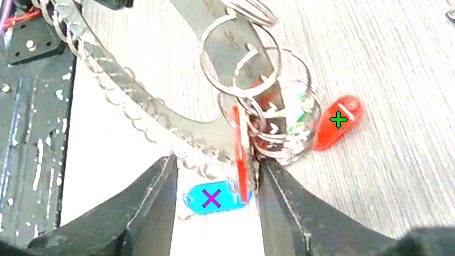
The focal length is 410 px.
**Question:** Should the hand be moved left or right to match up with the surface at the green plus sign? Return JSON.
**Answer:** {"estimate": "right"}

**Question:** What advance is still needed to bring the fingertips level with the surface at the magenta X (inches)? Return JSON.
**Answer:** {"estimate_in": 2.5}

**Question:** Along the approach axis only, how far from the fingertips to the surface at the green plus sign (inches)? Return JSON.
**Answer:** {"estimate_in": 4.1}

